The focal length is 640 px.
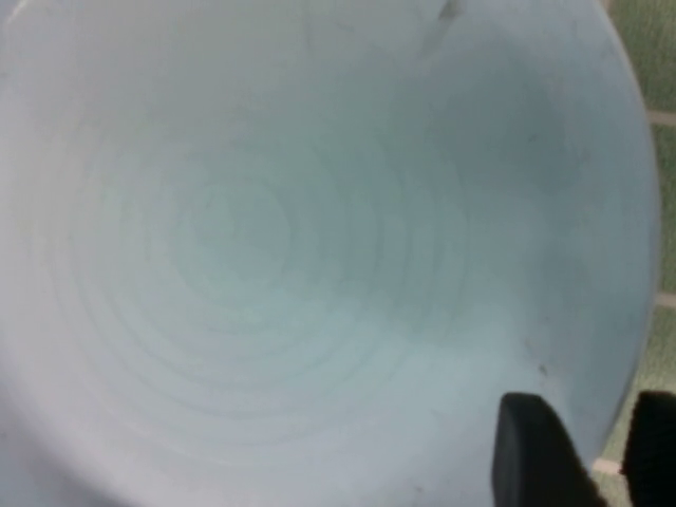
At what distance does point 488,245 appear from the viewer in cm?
15.6

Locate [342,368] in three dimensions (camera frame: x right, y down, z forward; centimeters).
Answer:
(0.3, 2.7, 16.3)

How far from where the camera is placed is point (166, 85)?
6.74 inches

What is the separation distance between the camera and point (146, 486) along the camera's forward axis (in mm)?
172

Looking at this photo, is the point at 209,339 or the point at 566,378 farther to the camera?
the point at 209,339

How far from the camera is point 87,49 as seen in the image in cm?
17.5

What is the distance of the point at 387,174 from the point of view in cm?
16.1

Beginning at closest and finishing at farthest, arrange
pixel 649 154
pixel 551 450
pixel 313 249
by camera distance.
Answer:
pixel 551 450 < pixel 649 154 < pixel 313 249

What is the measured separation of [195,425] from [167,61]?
9.7cm

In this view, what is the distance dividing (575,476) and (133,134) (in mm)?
138

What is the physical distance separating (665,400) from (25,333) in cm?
15.8

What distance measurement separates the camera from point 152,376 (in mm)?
173

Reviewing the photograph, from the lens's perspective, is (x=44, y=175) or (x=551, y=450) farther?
(x=44, y=175)

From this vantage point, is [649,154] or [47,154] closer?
[649,154]

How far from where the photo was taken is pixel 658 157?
15.1 centimetres

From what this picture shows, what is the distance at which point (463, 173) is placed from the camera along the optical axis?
6.18 inches

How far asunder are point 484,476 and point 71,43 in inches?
6.10

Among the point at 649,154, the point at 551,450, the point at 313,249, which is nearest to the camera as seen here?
the point at 551,450

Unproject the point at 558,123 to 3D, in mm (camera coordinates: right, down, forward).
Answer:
(52, -32, 147)

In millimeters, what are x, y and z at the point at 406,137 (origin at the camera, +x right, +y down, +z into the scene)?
(19, -31, 160)

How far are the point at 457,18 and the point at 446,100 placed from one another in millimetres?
20

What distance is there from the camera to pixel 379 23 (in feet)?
0.526
